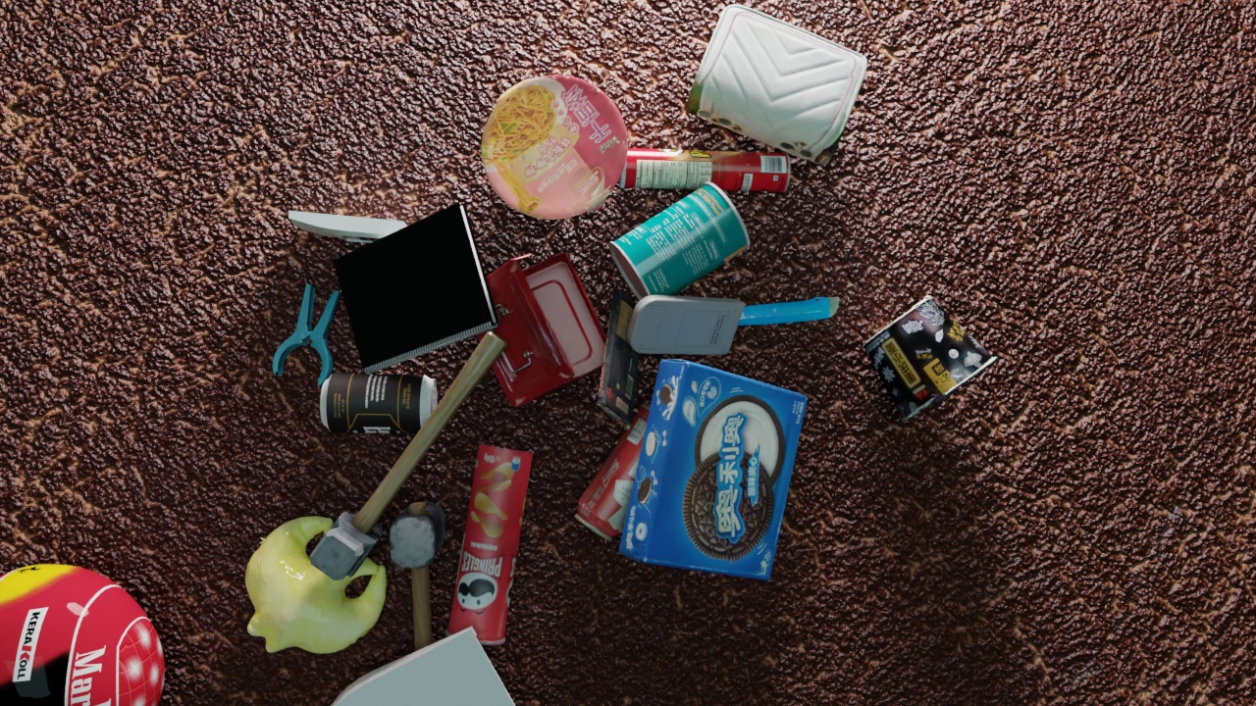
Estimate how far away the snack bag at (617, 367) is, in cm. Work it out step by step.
Edges: (628, 302), (610, 416)
Physical span across the line of sight ≈ 14.1 cm
Apparent span = sqrt((628 - 610)^2 + (416 - 302)^2) = 115 px
Focal length ≈ 900 px
Distance from the camera = focal length * physical span / apparent span = 900 * 14.1 / 115 = 110.3 cm
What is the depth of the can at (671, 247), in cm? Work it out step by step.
Edges: (624, 279), (737, 210)
Physical span across the line of sight ≈ 16.5 cm
Apparent span = sqrt((737 - 624)^2 + (279 - 210)^2) = 132 px
Distance from the camera = focal length * physical span / apparent span = 900 * 16.5 / 132 = 112.5 cm
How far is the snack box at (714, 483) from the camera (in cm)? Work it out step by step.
Edges: (737, 375), (693, 570)
Physical span across the line of sight ≈ 24.1 cm
Apparent span = sqrt((737 - 693)^2 + (570 - 375)^2) = 200 px
Distance from the camera = focal length * physical span / apparent span = 900 * 24.1 / 200 = 108.5 cm
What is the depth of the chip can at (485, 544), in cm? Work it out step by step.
Edges: (508, 448), (479, 641)
Physical span across the line of sight ≈ 23.6 cm
Apparent span = sqrt((508 - 479)^2 + (641 - 448)^2) = 195 px
Distance from the camera = focal length * physical span / apparent span = 900 * 23.6 / 195 = 108.9 cm
